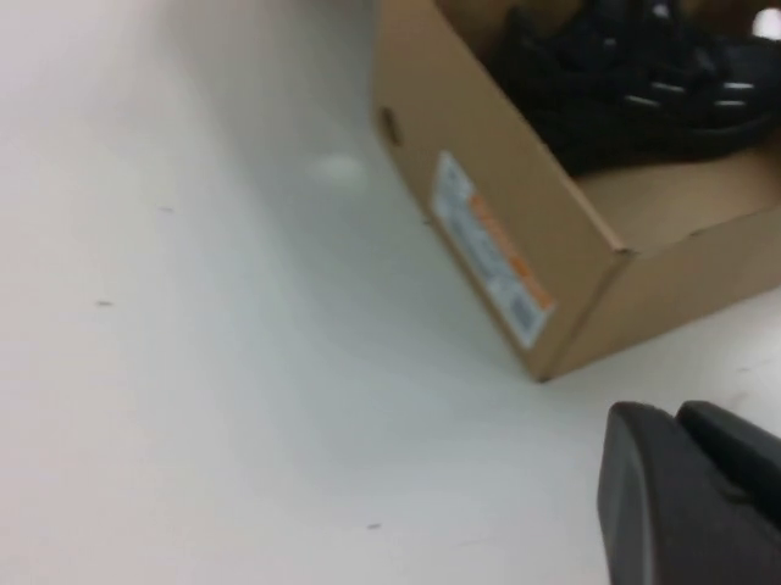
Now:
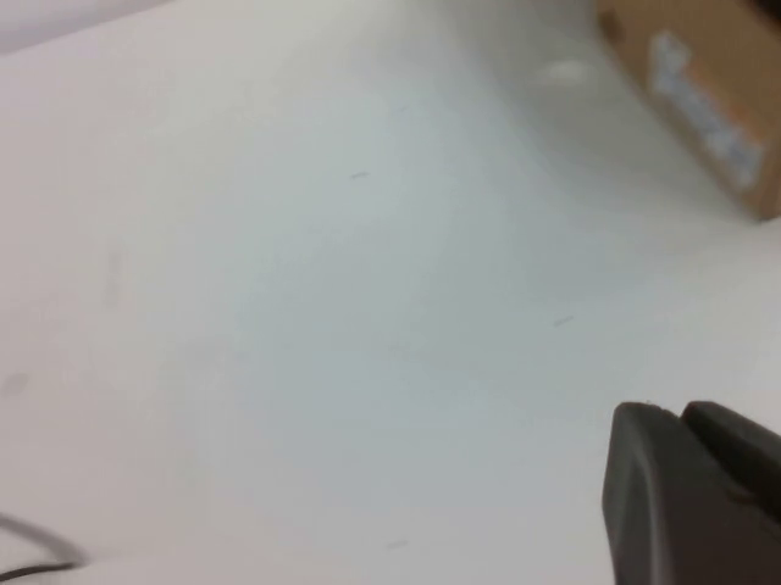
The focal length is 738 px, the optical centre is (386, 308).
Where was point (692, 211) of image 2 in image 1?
[474, 362]
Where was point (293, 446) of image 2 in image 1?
out of view
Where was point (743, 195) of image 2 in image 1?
[526, 352]
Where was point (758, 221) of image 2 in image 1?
[539, 380]
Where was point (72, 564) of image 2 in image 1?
out of view
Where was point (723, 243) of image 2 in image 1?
[505, 404]
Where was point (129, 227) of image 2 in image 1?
out of view
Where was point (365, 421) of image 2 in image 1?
out of view
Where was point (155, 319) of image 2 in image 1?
out of view
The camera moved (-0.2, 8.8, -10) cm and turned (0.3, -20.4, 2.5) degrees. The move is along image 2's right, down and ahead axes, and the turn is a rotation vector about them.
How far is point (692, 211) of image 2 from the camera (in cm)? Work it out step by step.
Match in image 1: (474, 362)
Lens distortion: small
With the camera's turn undone = (474, 362) rotated by (-0.3, 20.4, -2.5) degrees = (768, 362)
Shift in y = 362 - 211 = 151 px
Pixels from centre = 362 - 308 = 54 px
Depth = (focal length * move down - pixels from centre * move ahead) / shift = (738 * 8.8 - 54 * (-10)) / 151 = (6494.4 - (-540)) / 151 = 7034.4 / 151 = 46.6 cm
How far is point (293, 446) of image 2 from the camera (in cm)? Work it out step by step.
Match in image 1: out of view, so can't triangulate
Depth ~ 43.4 cm
